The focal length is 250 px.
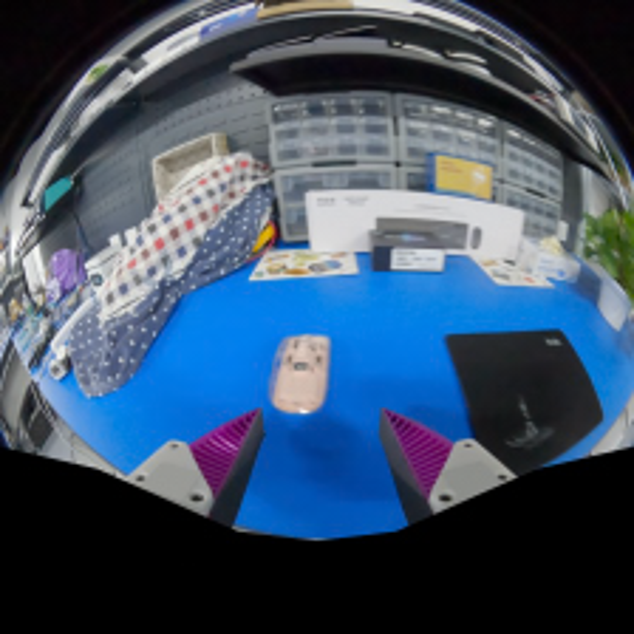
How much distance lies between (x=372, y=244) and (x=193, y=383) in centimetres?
37.2

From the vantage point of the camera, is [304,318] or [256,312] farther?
[256,312]

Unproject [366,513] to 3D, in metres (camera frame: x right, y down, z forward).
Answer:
(0.038, 0.152, 0.141)

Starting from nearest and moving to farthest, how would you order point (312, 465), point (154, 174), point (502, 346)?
point (312, 465)
point (502, 346)
point (154, 174)

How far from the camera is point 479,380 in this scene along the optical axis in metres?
0.226

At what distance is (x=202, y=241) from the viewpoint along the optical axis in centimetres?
44.7

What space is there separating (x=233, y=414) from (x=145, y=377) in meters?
0.161

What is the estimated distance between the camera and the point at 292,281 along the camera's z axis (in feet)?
1.503

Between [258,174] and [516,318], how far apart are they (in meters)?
0.658

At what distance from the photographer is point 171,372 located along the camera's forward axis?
0.286 m

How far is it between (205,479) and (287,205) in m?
0.584

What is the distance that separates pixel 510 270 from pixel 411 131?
15.49 inches

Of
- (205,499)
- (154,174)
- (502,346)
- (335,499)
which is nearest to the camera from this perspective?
(205,499)

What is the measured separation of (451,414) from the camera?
0.205 m

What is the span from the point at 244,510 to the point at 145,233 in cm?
48.1

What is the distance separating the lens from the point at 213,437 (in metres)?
0.111

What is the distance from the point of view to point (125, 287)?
1.213 feet

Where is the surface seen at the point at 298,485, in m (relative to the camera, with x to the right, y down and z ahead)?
(-0.016, 0.139, 0.168)

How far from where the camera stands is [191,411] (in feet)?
0.767

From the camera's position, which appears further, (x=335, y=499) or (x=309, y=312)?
(x=309, y=312)

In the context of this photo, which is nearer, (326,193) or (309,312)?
(309,312)

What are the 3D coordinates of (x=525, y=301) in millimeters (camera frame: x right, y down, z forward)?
(392, -28, 341)

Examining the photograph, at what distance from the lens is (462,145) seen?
1.312 ft
